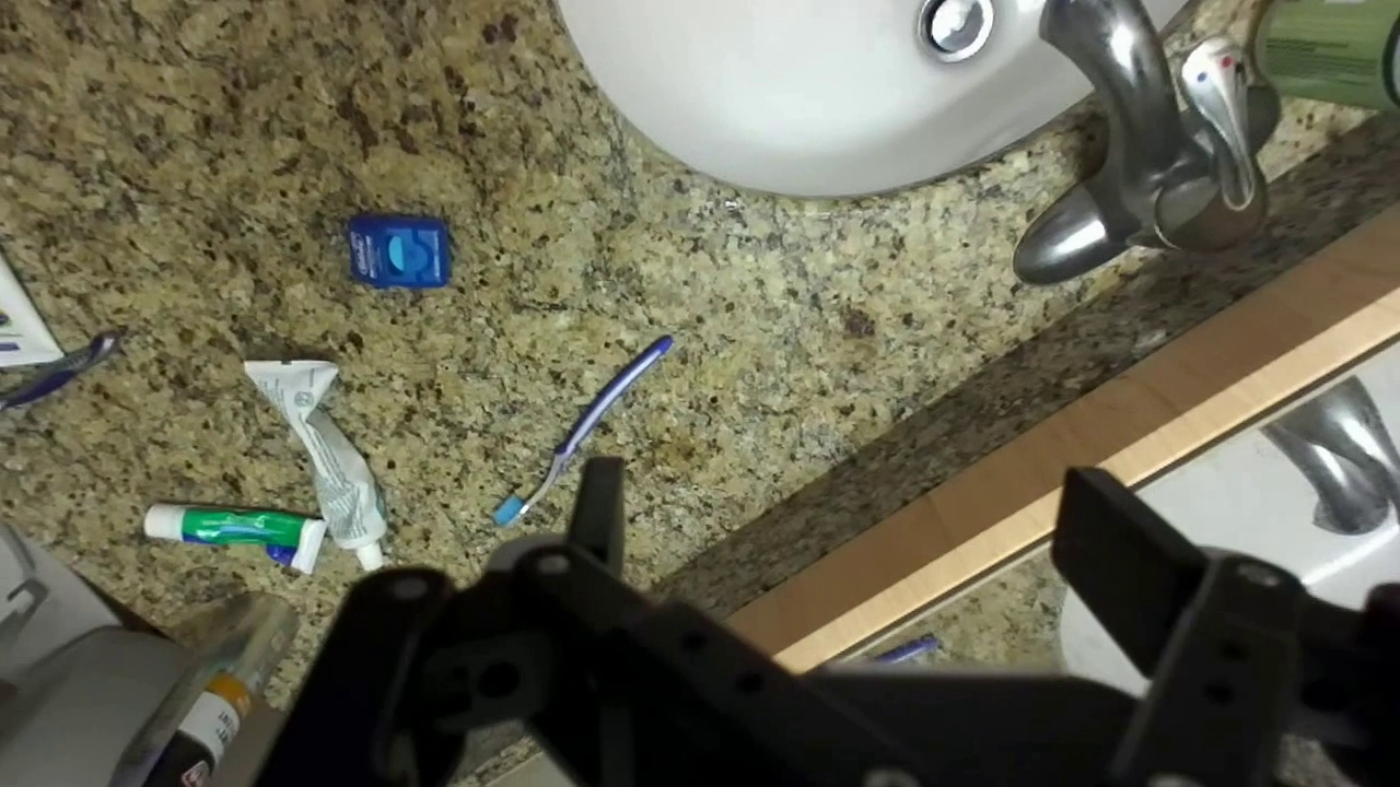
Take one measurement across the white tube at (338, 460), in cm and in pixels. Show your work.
Real span ≈ 13.8 cm
Endpoints: (287, 362), (379, 539)
Span in the image = sqrt((379 - 287)^2 + (539 - 362)^2) = 199 px
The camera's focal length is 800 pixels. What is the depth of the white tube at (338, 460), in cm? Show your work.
Depth = focal length * real span / span in the image = 800 * 13.8 / 199 = 55.5 cm
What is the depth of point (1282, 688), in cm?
8.6
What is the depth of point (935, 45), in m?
0.445
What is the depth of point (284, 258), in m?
0.487
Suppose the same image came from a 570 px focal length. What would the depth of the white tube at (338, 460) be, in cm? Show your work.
Depth = focal length * real span / span in the image = 570 * 13.8 / 199 = 39.5 cm
